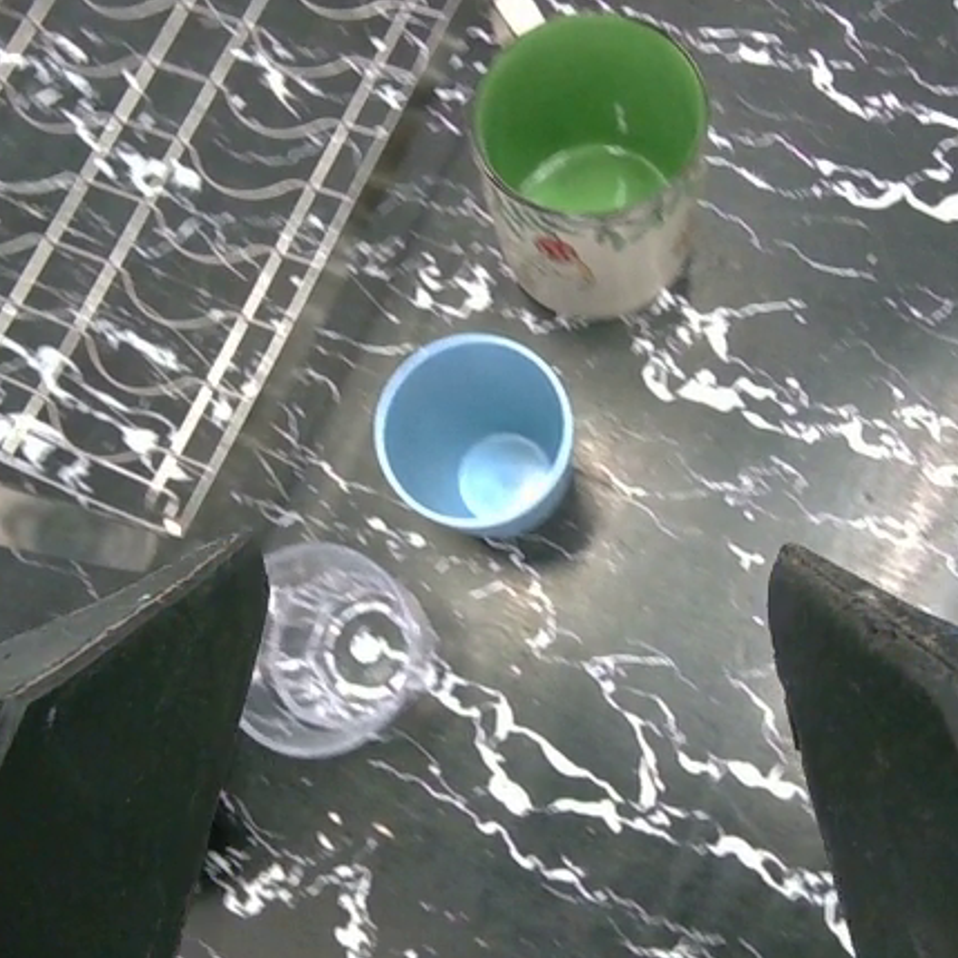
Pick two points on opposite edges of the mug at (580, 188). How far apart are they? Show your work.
True size ≈ 14.1 cm
Opposite edges: (560, 313), (610, 13)
Size in the image = sqrt((610 - 560)^2 + (313 - 13)^2) = 304 px
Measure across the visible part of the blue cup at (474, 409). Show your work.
True size ≈ 8.2 cm
Opposite edges: (474, 333), (474, 534)
Size in the image = 534 - 333 = 201 px
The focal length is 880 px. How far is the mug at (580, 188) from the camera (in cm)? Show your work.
Depth = focal length * true size / size in the image = 880 * 14.1 / 304 = 40.8 cm
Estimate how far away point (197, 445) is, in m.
0.472
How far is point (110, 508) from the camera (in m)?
0.468
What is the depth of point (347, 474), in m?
0.458
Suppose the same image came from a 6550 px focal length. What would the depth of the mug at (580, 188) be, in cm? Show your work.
Depth = focal length * true size / size in the image = 6550 * 14.1 / 304 = 303.8 cm
